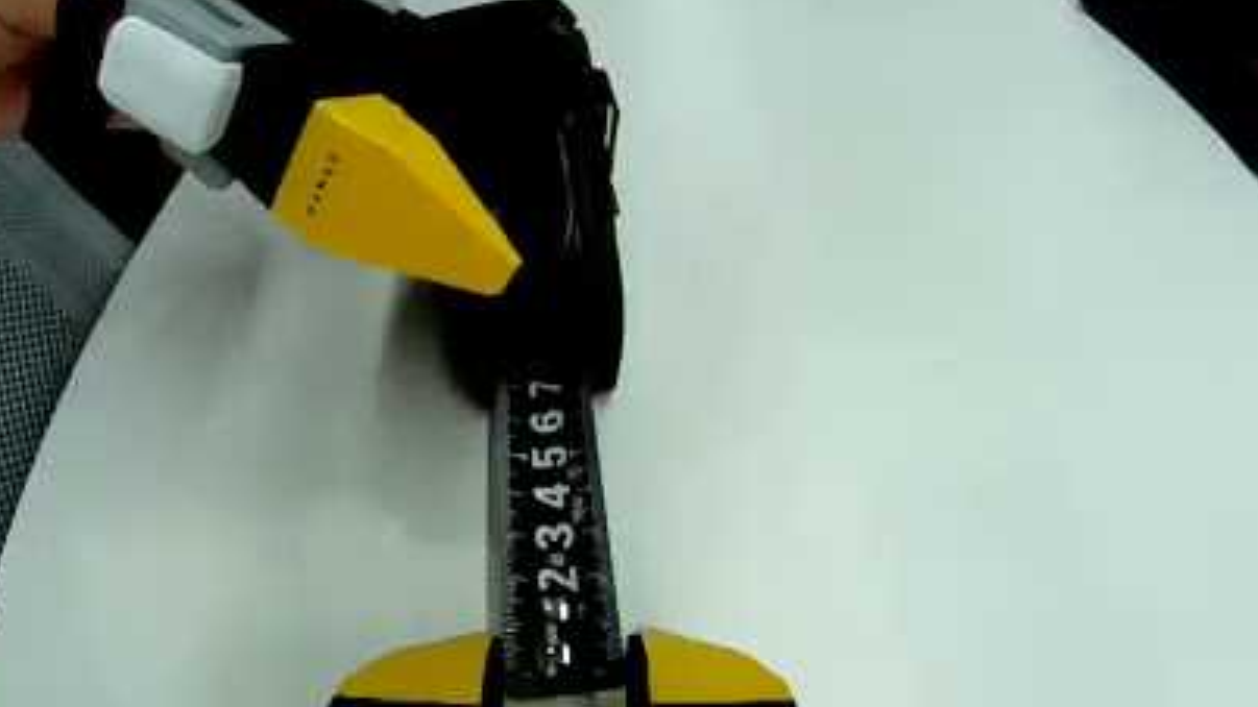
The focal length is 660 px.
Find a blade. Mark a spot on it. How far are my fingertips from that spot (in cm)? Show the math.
Where the fingertips would meet: pixel (588, 605), depth ≈ 12.5 cm
Blade: pixel (549, 523), depth ≈ 12.6 cm
Ahead = object depth - fingertip depth = 12.6 - 12.5 = 0.1 cm
Right of the fingertips ≈ -0.8 cm
Down from the fingertips ≈ -1.8 cm
Total distance = √(ahead² + right² + down²) = √(0.1² + (-0.8)² + (-1.8)²) = 2.0 cm
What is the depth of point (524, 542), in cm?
12.3
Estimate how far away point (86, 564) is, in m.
0.152
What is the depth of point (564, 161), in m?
0.163
